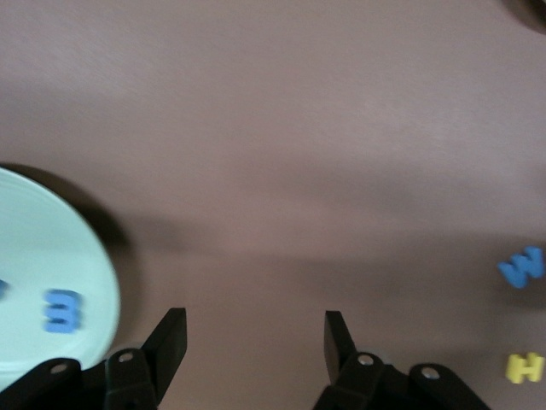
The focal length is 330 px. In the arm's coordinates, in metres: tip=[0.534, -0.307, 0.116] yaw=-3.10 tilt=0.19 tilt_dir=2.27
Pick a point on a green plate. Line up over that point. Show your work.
Green plate: at (51, 248)
Going straight down, the gripper lands at: (246, 248)
Offset right in the picture ~ -0.155 m
Offset up in the picture ~ 0.010 m
Picture right, in the arm's axes = (cos(yaw), sin(yaw)) = (cos(-3.10), sin(-3.10)) = (-0.999, -0.042)
Picture up, in the arm's axes = (-sin(yaw), cos(yaw)) = (0.042, -0.999)
Move = offset right * picture right + offset up * picture up = -0.155 * (-0.999, -0.042) + 0.010 * (0.042, -0.999) = (0.155, -0.003) m
Target = tip + move = (0.534, -0.307) + (0.155, -0.003) = (0.689, -0.310) m
Distance to move = sqrt(0.155**2 + (-0.003)**2) = 0.155 m
Already lined up (within 0.02 m)? 0.155 >= 0.02, so no
